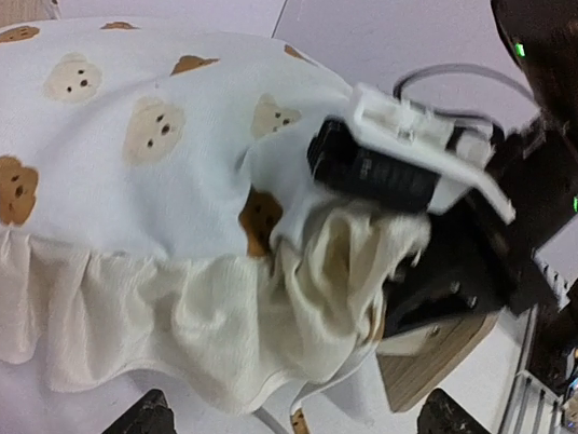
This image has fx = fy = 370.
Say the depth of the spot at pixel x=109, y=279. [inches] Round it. 6 inches
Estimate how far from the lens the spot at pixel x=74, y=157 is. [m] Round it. 0.17 meters
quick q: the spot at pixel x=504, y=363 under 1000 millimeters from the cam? Yes
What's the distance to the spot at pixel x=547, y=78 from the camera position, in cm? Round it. 11 centimeters
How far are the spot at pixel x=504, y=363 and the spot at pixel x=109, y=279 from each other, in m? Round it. 0.48 meters
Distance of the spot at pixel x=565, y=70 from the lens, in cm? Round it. 10 centimeters
